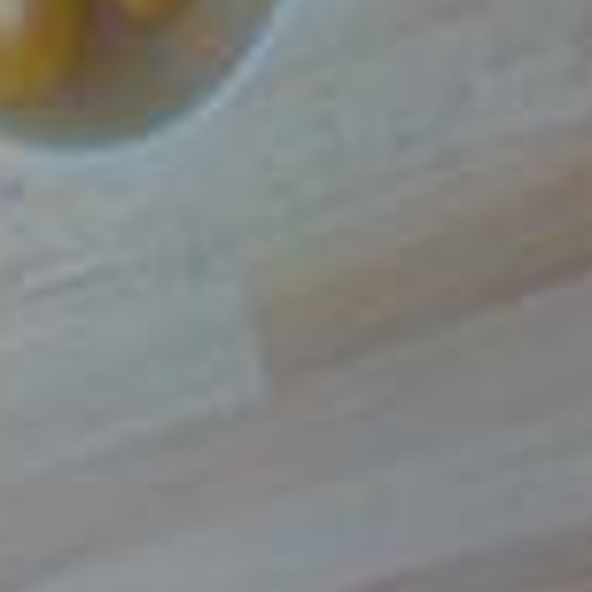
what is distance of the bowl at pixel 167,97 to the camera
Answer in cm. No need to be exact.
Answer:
The depth is 20 cm.
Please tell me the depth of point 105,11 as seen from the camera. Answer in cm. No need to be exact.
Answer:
21 cm, roughly.
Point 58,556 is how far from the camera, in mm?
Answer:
I'd say 322 mm.
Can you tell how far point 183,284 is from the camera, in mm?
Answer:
Roughly 275 mm.
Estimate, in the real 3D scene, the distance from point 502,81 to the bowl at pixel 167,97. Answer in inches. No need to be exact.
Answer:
That's roughly 4 in.
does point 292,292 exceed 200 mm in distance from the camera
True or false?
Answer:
True
